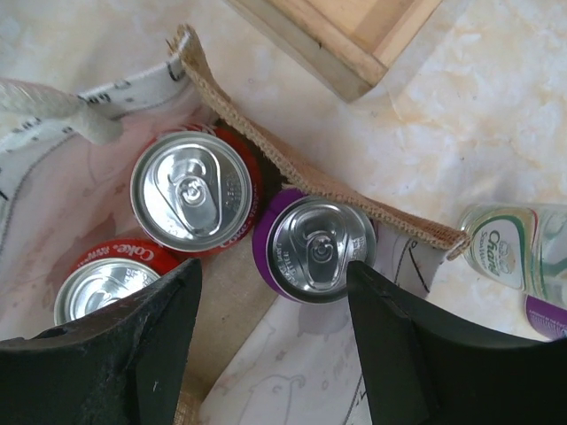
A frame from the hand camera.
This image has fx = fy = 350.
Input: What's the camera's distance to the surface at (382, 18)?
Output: 26.5 centimeters
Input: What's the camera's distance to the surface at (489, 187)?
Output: 29.8 centimeters
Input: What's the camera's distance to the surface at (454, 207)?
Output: 29.6 centimeters
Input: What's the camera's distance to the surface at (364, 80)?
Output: 22.3 centimeters
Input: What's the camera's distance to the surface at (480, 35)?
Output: 28.3 centimeters
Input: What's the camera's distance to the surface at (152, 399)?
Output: 9.2 centimeters
